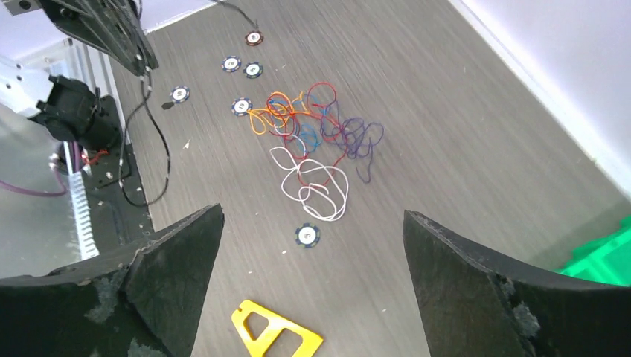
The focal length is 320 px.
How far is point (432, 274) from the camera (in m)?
0.112
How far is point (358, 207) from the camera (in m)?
0.527
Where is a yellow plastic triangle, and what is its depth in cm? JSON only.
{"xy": [281, 321], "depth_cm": 46.2}
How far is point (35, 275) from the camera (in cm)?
53.9
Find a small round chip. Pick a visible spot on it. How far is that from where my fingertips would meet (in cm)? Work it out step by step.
Where the fingertips would meet: pixel (310, 216), depth ≈ 14.9 cm
Small round chip: pixel (307, 232), depth ≈ 51.9 cm
Ahead = object depth - fingertip depth = 51.9 - 14.9 = 37.0 cm
Right of the fingertips ≈ -1.2 cm
Down from the fingertips ≈ 6.8 cm
Straight-line distance = sqrt(ahead^2 + right^2 + down^2) = sqrt(37.0^2 + (-1.2)^2 + 6.8^2) = 37.6 cm
